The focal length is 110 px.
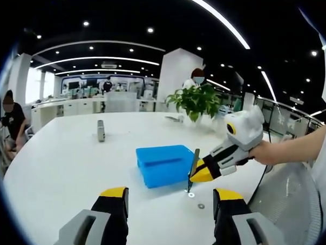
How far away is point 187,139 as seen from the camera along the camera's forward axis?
0.60 m

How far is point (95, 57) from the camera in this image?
11.126 ft

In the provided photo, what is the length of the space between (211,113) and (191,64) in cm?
279.0

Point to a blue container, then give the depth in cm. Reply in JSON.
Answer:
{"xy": [163, 174], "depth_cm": 24.1}

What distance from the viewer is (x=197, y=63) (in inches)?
118.79

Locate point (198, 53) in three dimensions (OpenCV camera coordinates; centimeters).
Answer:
(107.3, -224.0, 306.3)

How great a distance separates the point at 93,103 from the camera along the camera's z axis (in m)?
2.22

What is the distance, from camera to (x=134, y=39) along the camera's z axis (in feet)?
9.20

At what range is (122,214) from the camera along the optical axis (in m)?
0.06

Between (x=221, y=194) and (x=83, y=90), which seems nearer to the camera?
(x=221, y=194)

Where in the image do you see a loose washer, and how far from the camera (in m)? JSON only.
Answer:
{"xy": [201, 206], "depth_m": 0.194}

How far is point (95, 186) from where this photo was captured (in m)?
0.21

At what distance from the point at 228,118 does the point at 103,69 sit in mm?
5517

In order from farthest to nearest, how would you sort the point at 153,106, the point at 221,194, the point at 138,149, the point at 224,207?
the point at 153,106 → the point at 138,149 → the point at 221,194 → the point at 224,207

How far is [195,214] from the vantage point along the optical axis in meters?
0.17

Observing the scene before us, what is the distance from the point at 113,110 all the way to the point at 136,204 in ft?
5.17

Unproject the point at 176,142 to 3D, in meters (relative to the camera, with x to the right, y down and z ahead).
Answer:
(0.063, 0.097, 0.533)

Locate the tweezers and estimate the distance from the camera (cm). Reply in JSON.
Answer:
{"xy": [194, 165], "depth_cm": 21.9}

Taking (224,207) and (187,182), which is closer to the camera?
(224,207)

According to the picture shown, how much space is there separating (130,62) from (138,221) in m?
5.43
